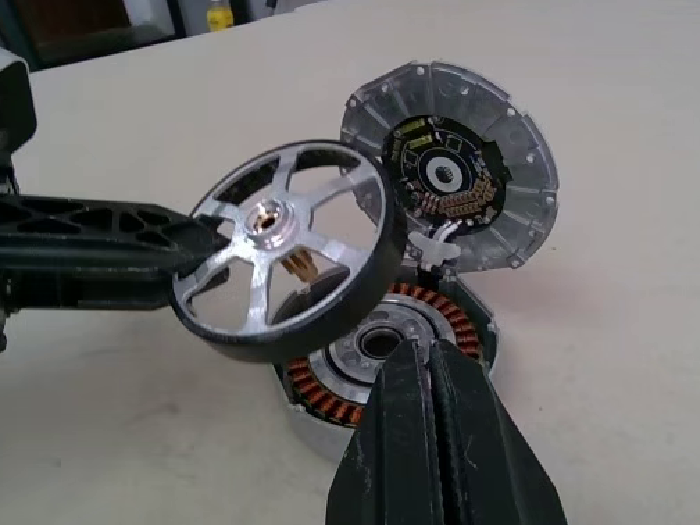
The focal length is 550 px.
Prompt: What's the camera depth reading for pixel (609,443)? I need it in cm. Digits only.
Response: 20.0

Prompt: Give me the range from the camera to pixel (331,320). I need it in cm. Digits only.
Response: 15.9

Prompt: Estimate how far from the lens pixel (621,378) is. I need it in cm. Digits only.
Response: 22.3

